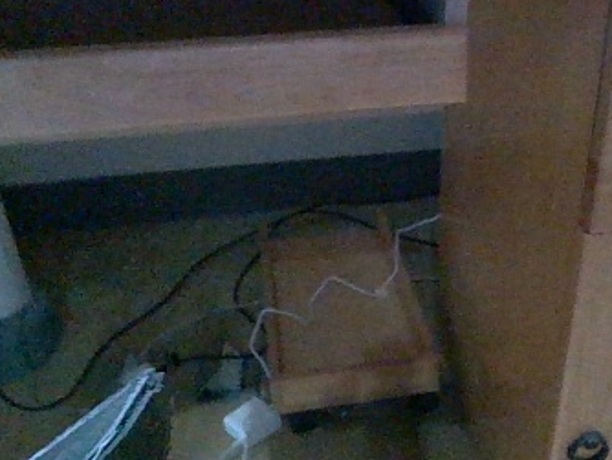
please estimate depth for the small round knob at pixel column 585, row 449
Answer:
67 centimetres.
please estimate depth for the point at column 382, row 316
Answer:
122 centimetres.
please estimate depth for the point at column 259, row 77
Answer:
43 centimetres.
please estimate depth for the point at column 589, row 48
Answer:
51 centimetres.
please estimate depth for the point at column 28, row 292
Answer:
134 centimetres.
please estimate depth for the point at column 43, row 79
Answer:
43 centimetres.
